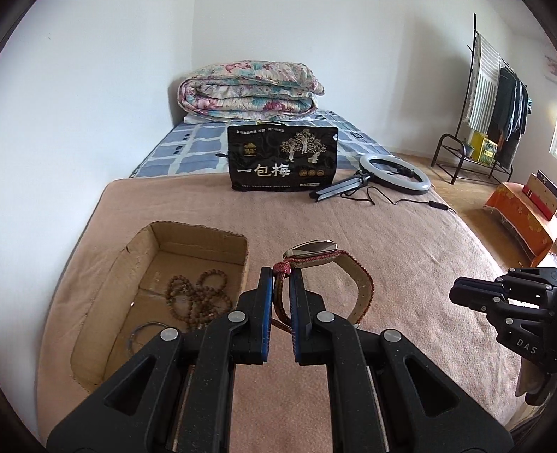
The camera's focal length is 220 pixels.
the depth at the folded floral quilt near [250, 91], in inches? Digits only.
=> 36.1
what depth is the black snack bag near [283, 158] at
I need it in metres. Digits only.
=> 0.447
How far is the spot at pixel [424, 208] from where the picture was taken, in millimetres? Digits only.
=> 489
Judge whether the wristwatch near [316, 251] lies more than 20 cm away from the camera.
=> No
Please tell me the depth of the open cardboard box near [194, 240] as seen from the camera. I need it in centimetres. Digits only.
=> 30.6
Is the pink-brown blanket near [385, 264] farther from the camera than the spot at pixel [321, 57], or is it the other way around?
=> spot at pixel [321, 57]
